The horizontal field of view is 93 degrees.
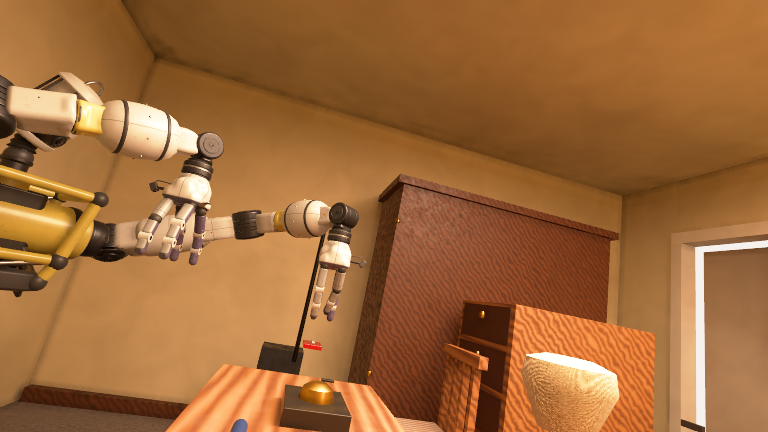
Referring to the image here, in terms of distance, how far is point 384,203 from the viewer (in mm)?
3265

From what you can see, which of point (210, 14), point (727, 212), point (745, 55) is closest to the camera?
point (745, 55)

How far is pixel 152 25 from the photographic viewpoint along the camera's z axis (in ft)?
8.77

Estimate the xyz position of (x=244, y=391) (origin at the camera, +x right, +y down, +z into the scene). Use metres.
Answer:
(-0.341, 0.429, 0.891)

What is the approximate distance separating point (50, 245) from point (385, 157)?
101.42 inches

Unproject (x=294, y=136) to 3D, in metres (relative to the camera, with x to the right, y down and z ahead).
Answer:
(-0.799, -0.709, 3.253)

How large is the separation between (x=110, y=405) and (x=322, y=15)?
2.98 metres

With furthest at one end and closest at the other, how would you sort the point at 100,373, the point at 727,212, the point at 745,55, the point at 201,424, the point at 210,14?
1. the point at 727,212
2. the point at 100,373
3. the point at 210,14
4. the point at 745,55
5. the point at 201,424

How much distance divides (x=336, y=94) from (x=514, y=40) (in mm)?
1519

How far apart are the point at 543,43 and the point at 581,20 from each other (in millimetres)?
233

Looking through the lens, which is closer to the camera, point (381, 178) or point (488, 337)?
point (488, 337)

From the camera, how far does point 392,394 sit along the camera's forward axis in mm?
2418

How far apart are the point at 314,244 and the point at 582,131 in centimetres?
239.2

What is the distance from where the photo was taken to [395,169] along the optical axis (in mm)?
3430

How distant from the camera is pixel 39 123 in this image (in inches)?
32.76

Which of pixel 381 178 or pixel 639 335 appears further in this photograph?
pixel 381 178

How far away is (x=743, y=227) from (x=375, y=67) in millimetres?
3062

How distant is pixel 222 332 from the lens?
283.3 centimetres

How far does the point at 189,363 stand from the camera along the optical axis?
2.74m

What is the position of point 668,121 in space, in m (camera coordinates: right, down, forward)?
(2.036, -0.676, 2.608)

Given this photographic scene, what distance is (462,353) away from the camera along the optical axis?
199.6cm

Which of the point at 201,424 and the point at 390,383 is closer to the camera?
the point at 201,424

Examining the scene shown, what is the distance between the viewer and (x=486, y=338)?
2.10 metres
